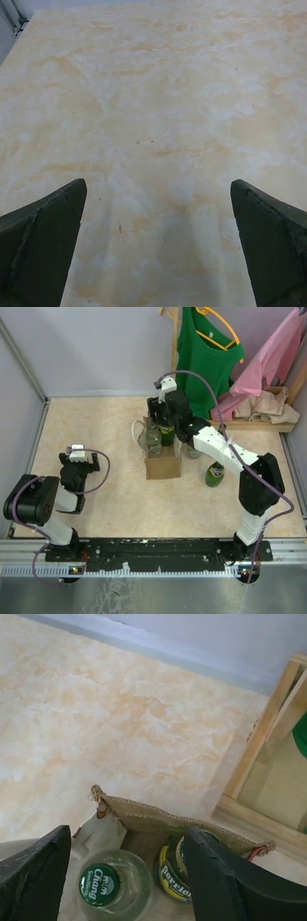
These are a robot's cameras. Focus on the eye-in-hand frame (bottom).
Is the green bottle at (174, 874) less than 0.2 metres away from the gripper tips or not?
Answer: Yes.
